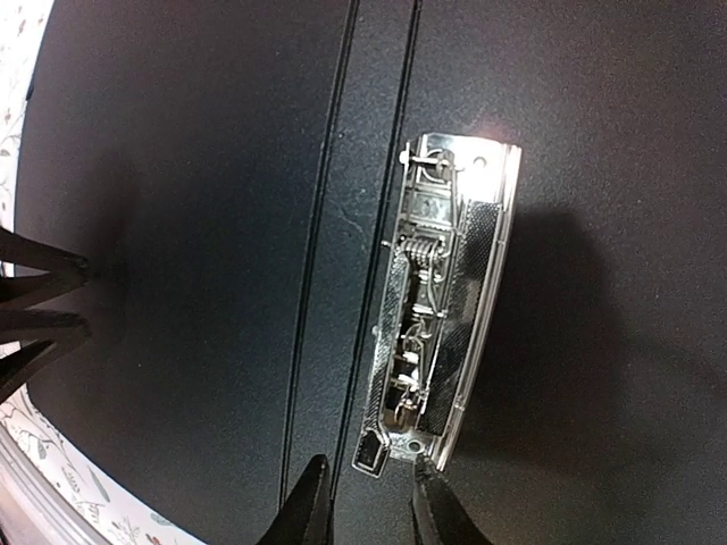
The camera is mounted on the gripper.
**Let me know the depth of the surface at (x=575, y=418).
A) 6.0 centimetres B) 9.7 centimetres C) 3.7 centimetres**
B) 9.7 centimetres

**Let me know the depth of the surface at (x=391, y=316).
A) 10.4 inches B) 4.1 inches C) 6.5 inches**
B) 4.1 inches

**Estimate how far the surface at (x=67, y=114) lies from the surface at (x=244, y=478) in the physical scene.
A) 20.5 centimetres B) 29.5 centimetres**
A) 20.5 centimetres

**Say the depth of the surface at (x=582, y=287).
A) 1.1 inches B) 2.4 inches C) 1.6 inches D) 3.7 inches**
D) 3.7 inches

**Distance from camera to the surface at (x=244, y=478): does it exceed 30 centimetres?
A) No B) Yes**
A) No

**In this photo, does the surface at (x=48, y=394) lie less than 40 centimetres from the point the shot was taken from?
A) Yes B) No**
A) Yes

